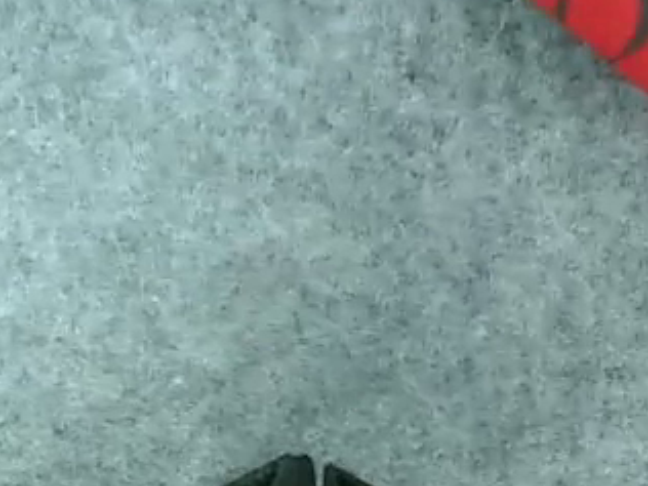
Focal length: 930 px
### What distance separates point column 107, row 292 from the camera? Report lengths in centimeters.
20.9cm

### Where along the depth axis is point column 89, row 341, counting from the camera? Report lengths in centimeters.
21.4cm

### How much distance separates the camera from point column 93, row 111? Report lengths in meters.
0.195m

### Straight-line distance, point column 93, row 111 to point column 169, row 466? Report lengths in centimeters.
8.6cm

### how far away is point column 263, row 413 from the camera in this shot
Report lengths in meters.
0.217m

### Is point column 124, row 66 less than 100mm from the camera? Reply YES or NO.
NO

